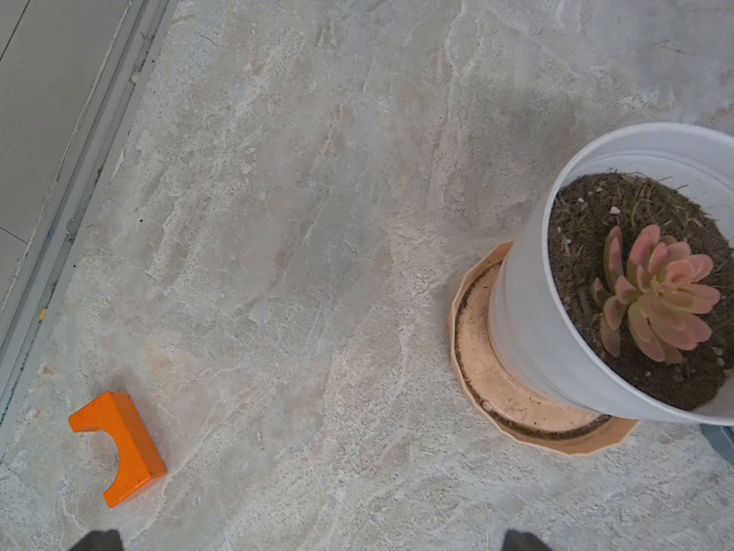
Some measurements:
**Question:** how far from the pink succulent at (659, 295) are the gripper tips right now
In mm, please.
**Answer:** about 205 mm

**Question:** fingertips to the orange block at (111, 415), forward component along the approach axis only? In mm, please.
**Answer:** about 146 mm

**Question:** The orange block at (111, 415), left or right of the fingertips, and how much? In mm, please.
**Answer:** left 123 mm

